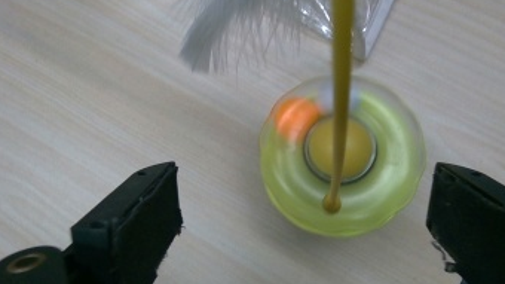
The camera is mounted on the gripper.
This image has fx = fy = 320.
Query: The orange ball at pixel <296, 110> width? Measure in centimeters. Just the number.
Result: 2.2
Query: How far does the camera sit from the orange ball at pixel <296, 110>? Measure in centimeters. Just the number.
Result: 17.2
